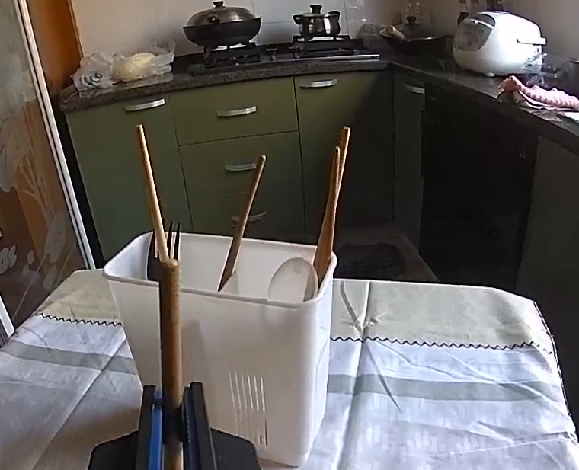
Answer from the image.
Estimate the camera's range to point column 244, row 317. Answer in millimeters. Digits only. 256
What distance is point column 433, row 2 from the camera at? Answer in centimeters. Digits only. 199.2
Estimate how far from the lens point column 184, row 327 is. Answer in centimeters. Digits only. 27.7
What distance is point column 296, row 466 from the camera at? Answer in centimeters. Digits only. 31.9
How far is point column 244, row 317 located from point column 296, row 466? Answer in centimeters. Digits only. 14.3
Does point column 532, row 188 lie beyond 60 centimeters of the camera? yes
